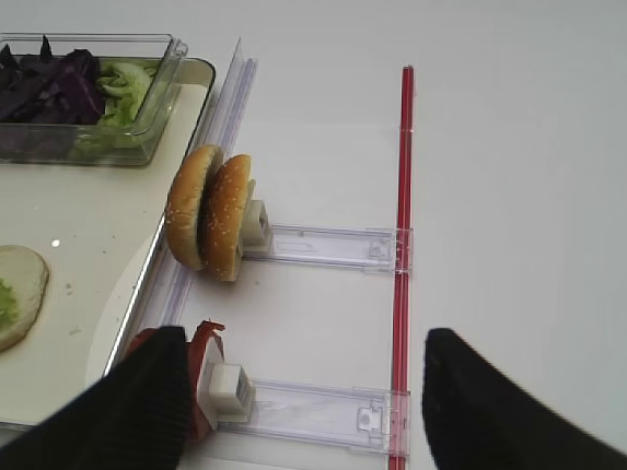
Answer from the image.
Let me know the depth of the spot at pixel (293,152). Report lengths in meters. The camera is 0.477 m from the spot at pixel (293,152).
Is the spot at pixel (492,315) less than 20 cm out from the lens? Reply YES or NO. NO
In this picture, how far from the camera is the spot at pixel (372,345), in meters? Approximately 0.365 m.
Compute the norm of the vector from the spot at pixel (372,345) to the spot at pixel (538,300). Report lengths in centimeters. Roughly 12.2 cm.
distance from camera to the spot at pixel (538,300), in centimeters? I'd say 37.9 cm.
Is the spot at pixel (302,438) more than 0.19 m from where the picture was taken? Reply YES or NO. YES
